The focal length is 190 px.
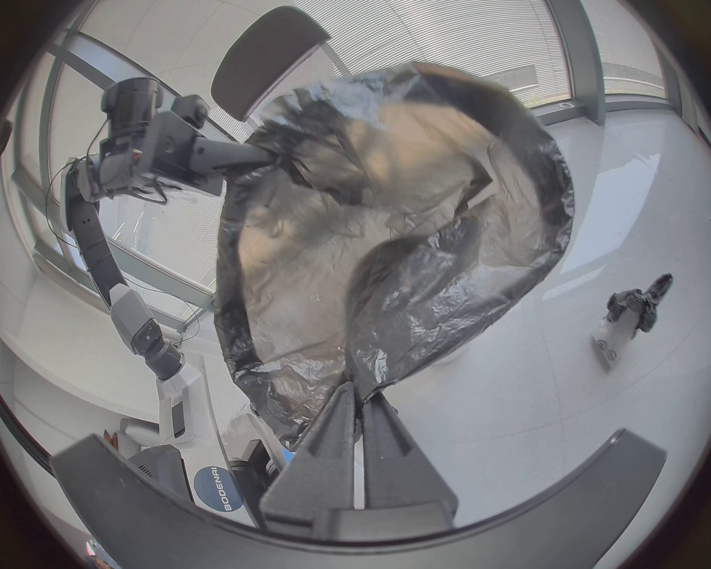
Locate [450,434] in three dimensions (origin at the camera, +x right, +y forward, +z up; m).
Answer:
(0.214, 0.326, -0.329)

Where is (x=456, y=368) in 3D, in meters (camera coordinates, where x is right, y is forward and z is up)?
(0.238, 0.386, -0.194)

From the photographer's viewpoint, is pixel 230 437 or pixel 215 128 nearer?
pixel 230 437

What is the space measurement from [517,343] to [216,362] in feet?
5.227

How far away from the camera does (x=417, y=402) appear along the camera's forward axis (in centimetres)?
40.1

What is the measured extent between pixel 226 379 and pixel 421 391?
3.667 ft

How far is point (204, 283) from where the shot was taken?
4.850ft

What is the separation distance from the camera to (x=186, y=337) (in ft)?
6.719

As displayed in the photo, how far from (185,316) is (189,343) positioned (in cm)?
39.5

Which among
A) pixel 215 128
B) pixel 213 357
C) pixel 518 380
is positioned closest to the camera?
pixel 518 380

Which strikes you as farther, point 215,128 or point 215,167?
point 215,128

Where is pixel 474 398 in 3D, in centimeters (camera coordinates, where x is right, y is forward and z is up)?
(26.3, 33.4, -24.7)

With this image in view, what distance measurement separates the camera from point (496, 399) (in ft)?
1.001

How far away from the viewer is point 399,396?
0.434 meters

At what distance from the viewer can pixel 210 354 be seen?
124.3 centimetres

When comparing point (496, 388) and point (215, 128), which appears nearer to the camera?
point (496, 388)

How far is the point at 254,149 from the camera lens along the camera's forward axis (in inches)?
5.18

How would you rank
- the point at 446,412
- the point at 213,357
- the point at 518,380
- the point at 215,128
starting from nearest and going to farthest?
the point at 518,380
the point at 446,412
the point at 215,128
the point at 213,357

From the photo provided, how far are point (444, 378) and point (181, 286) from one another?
2.034 meters

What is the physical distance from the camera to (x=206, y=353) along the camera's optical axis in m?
1.308

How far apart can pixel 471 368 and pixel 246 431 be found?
0.536 m

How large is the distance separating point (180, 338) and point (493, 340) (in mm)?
3528

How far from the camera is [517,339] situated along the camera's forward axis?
1.082ft
